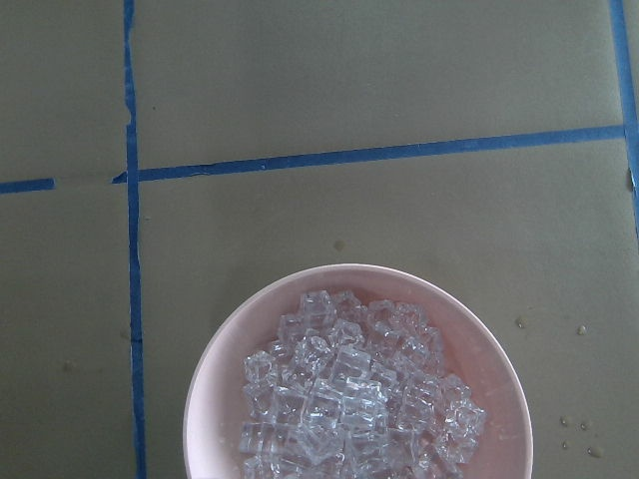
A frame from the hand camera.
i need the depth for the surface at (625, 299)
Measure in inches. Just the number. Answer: 13.8
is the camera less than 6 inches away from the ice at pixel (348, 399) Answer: No.
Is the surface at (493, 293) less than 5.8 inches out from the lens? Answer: No.
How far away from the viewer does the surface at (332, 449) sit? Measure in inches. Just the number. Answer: 12.6
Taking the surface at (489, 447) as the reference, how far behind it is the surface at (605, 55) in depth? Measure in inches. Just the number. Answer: 2.5
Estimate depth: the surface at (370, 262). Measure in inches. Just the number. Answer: 14.7
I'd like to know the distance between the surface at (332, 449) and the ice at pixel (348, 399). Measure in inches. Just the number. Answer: 1.4
